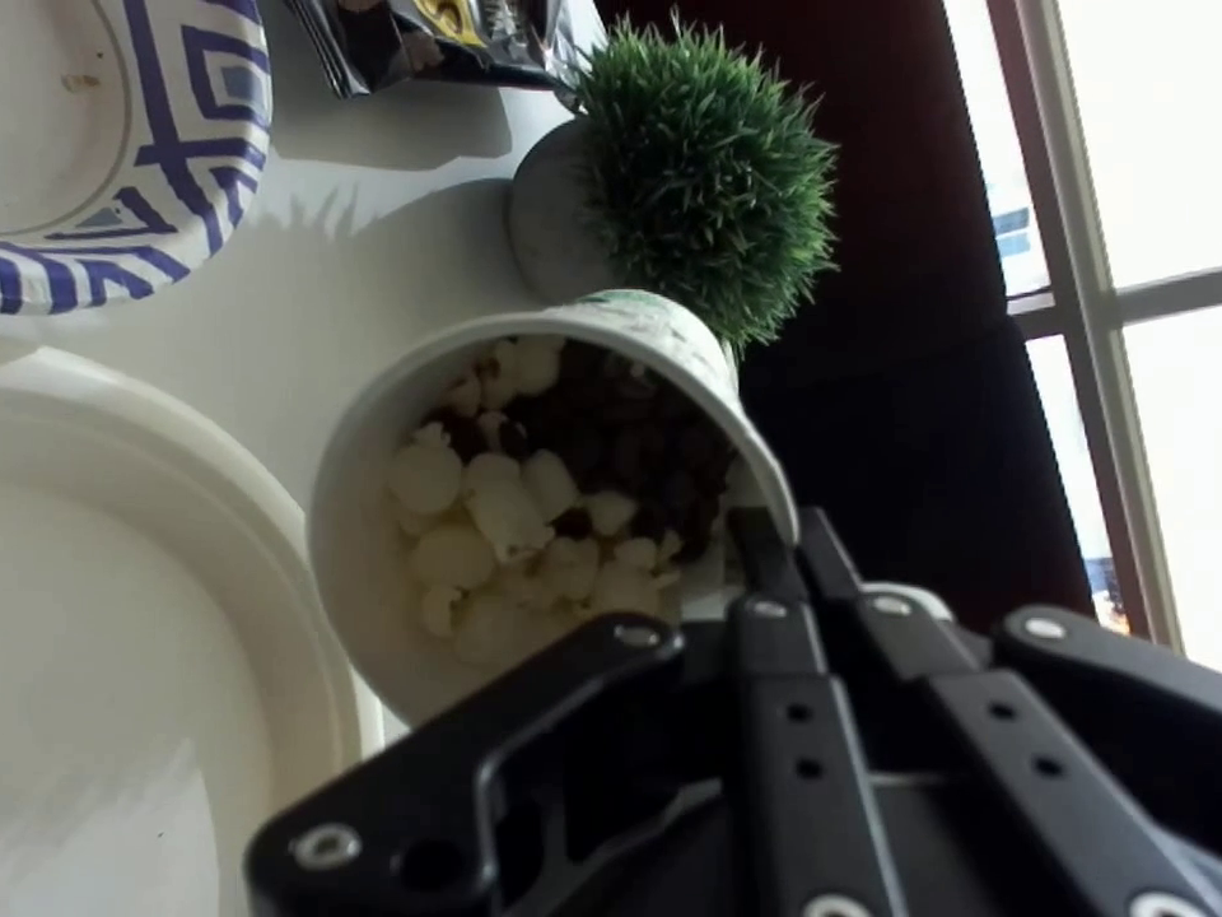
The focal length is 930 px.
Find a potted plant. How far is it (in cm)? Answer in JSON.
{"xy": [668, 201], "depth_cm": 33.6}
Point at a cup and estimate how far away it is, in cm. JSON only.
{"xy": [430, 679], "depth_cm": 18.5}
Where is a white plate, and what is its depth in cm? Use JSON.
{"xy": [79, 696], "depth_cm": 23.2}
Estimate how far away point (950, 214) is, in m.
1.028
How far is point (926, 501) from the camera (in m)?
1.208
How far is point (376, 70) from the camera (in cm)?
31.3
